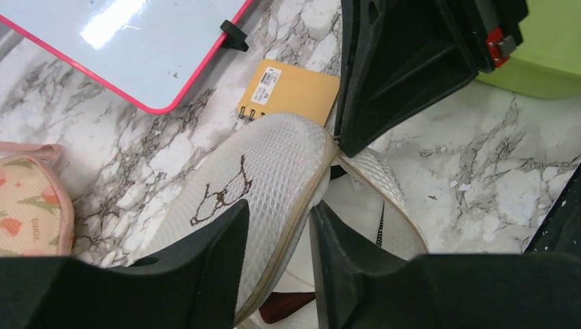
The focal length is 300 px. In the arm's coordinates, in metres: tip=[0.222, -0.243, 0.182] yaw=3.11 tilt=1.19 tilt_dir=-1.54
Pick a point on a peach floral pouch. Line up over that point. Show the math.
Peach floral pouch: pixel (37, 216)
Going straight down, the gripper lands at: (282, 208)
Offset right in the image ≈ -0.284 m
Offset up in the image ≈ 0.021 m (measured parallel to the ground, though from here the point appears below the landing spot)
Image right, in the arm's axes = (cos(yaw), sin(yaw)) = (cos(3.11), sin(3.11)) = (-1.000, 0.032)
Image up, in the arm's axes = (-sin(yaw), cos(yaw)) = (-0.032, -1.000)
Move = offset right × image right + offset up × image up = -0.284 × (-1.000, 0.032) + 0.021 × (-0.032, -1.000) = (0.283, -0.030) m
Goal = tip + move = (0.222, -0.243) + (0.283, -0.030) = (0.505, -0.273) m
Length of the move = √(0.283² + (-0.030)²) = 0.285 m
Already lined up (within 0.02 m)? 0.285 ≥ 0.02, so no
